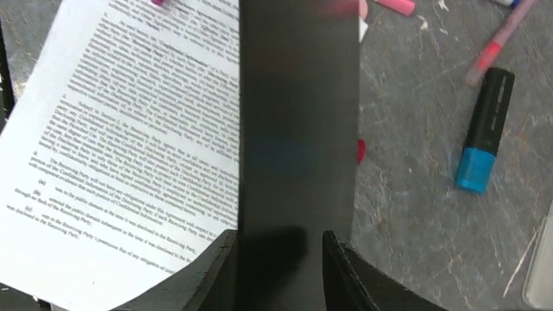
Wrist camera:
* **breadth of the blue-capped marker near column 480, row 147:** 1.0 inches
* **the blue-capped marker near column 480, row 147 span:** 4.1 inches
* **depth of the blue-capped marker near column 480, row 147:** 13.2 inches
